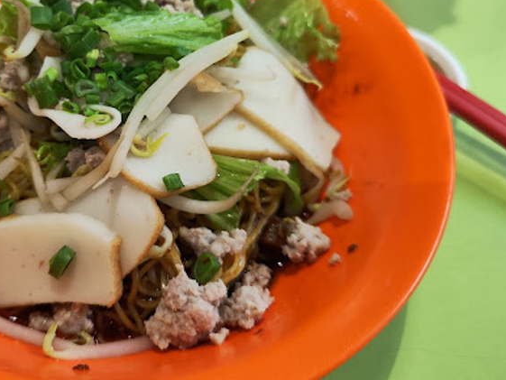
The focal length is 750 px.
the minced meat @ (186, 312) width across (cm): 2.5
